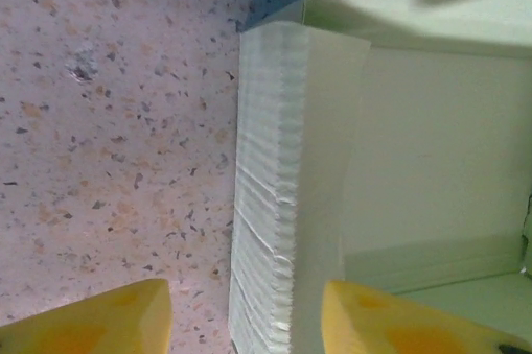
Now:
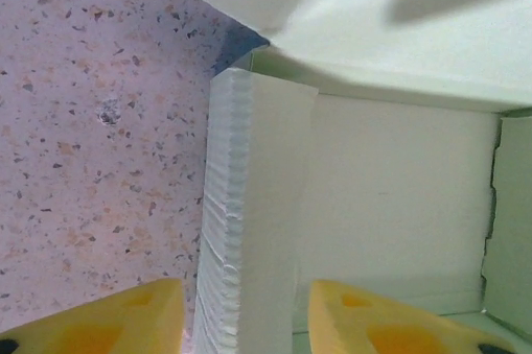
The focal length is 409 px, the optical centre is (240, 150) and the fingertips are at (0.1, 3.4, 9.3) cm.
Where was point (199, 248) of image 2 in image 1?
[194, 225]
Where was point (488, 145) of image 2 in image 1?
out of view
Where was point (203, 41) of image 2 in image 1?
out of view
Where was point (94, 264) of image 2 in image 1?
[71, 245]
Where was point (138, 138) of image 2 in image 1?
[120, 97]
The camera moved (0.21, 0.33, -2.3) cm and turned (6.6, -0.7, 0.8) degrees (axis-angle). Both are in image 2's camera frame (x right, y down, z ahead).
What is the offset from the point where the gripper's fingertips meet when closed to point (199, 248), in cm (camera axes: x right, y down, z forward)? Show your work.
Same point in image 1: (194, 225)
Lens distortion: small
With the camera's turn undone = (194, 225) rotated by (-6.6, 0.7, -0.8) degrees = (199, 275)
Parallax in y = 275 - 248 = 27 px
Pixels from centre = 275 - 150 = 125 px
Depth = (focal length × move down - pixels from centre × move ahead) / parallax = (409 × 0.33 - 125 × (-2.3)) / 27 = (134.97 - (-287.5)) / 27 = 422.47 / 27 = 15.6 cm
Right of the camera = (x - centre x) × depth / focal length = (199 - 240) × 15.6 / 409 = -1.6 cm
Down from the camera = (y - centre y) × depth / focal length = (248 - 150) × 15.6 / 409 = 3.7 cm
From the fingertips = (right, down, depth) - fingertips = (-1.6, 3.7, 15.6) - (0.1, 3.4, 9.3) = (-1.7, 0.3, 6.3) cm
Between the fingers? no
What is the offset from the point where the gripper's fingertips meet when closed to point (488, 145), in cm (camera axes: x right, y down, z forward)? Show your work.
Same point in image 1: out of view, so can't triangulate
Depth by eye ≈ 19.7 cm
Right of the camera ≈ 12.1 cm
Down from the camera ≈ -0.3 cm
From the fingertips = (right, down, depth) - fingertips = (12.1, -0.3, 19.7) - (0.1, 3.4, 9.3) = (12.0, -3.7, 10.4) cm
Between the fingers? no
